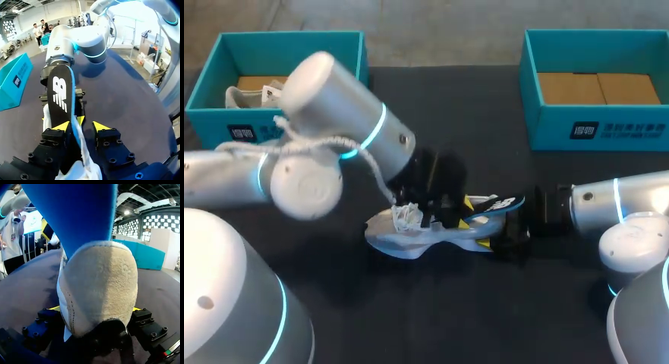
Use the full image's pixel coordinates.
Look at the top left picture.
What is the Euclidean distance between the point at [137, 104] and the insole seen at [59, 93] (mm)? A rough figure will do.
274 mm

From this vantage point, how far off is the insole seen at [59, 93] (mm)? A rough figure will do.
126 mm

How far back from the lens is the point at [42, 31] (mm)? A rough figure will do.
2542 mm

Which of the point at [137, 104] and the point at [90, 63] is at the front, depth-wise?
The point at [137, 104]

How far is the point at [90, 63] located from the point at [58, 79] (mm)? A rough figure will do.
346 mm

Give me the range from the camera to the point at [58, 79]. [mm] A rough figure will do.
129 mm

